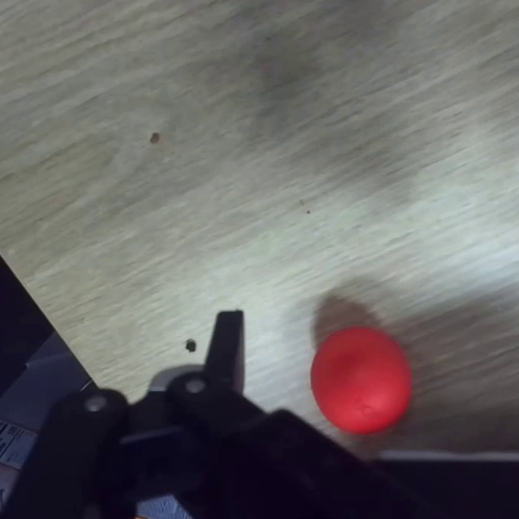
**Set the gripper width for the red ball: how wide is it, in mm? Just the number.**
38

